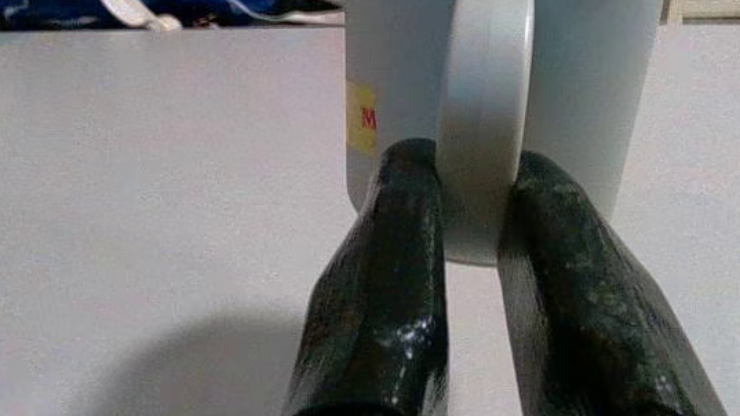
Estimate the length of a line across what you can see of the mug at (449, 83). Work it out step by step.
True size ≈ 6.8 cm
Opposite edges: (347, 78), (638, 95)
Size in the image = sqrt((638 - 347)^2 + (95 - 78)^2) = 291 px
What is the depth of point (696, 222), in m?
0.26
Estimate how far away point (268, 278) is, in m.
0.22
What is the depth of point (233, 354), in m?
0.18
